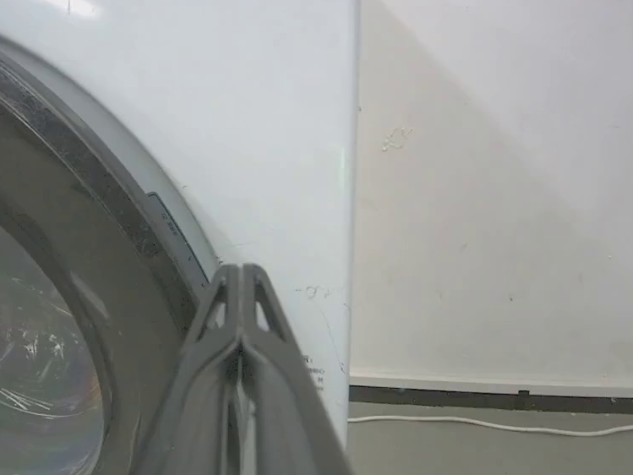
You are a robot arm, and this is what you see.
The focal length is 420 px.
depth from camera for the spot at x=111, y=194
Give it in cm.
About 17 cm
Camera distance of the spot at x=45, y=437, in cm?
About 30 cm
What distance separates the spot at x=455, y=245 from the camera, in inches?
About 32 in
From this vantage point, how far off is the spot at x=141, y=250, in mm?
About 184 mm
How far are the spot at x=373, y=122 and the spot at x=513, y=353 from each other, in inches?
About 20 in
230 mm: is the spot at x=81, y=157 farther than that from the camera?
No
